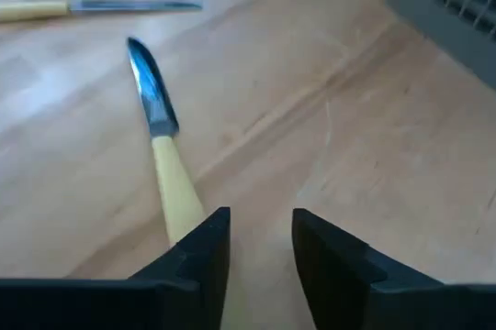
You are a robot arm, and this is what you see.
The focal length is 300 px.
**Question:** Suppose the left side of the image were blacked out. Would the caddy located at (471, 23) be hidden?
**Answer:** no

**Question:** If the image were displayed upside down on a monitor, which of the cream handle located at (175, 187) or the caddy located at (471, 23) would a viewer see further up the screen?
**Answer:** the cream handle

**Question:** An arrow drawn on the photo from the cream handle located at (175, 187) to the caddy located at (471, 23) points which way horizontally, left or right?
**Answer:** right

